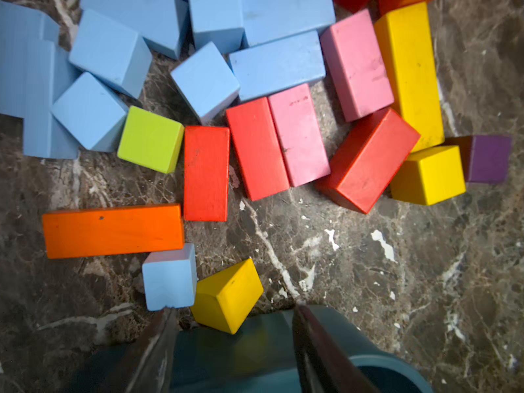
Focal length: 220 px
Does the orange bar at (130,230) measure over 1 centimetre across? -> Yes
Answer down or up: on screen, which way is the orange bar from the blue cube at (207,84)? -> down
